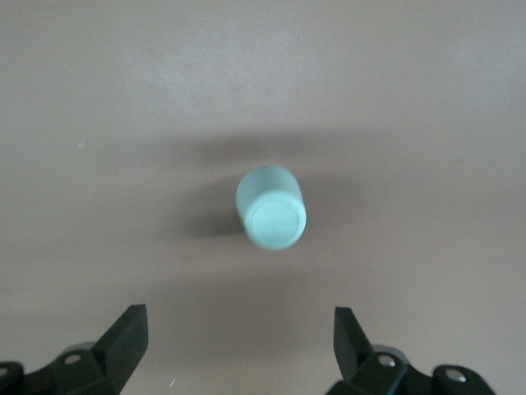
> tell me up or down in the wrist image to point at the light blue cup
up
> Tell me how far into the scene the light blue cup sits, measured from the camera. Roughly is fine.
286 millimeters
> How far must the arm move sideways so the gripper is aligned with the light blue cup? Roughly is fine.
right by 16 millimeters
